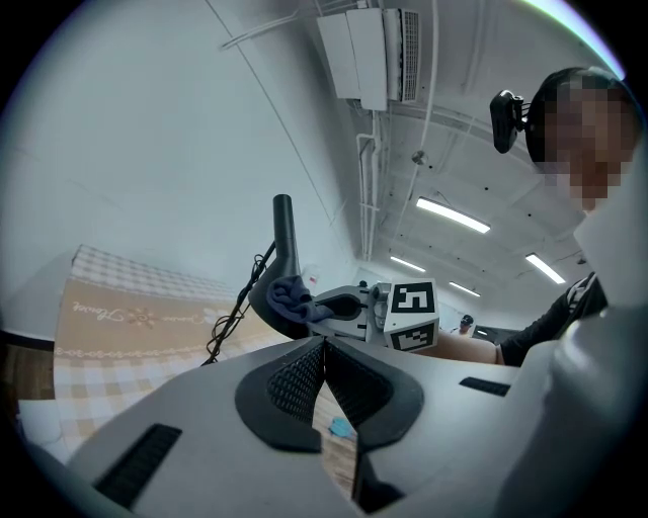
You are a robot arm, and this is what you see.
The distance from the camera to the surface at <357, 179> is 307.8 centimetres.
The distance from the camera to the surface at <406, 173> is 253.6 centimetres.
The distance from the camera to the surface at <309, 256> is 248.7 centimetres.
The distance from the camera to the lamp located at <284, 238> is 31.2 centimetres.
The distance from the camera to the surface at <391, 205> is 377.4 centimetres.
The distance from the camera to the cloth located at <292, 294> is 20.5 centimetres.
